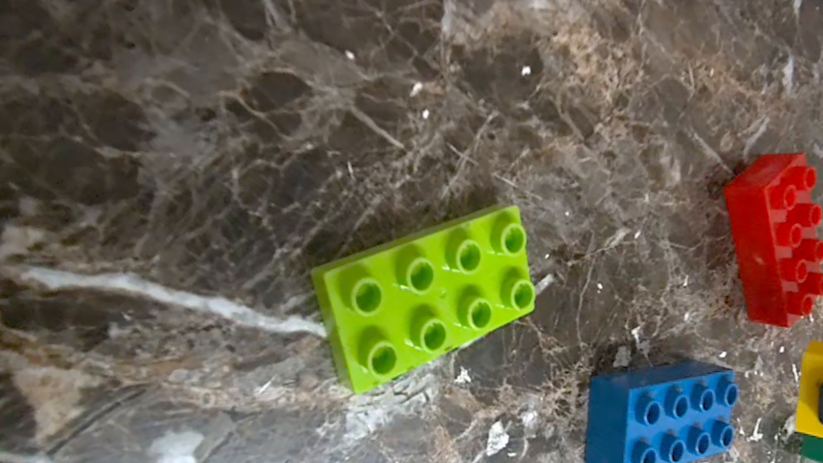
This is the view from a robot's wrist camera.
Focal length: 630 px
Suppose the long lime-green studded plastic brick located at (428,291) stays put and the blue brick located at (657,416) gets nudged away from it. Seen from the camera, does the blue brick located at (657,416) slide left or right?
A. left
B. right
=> B
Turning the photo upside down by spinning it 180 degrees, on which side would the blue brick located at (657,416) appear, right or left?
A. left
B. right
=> A
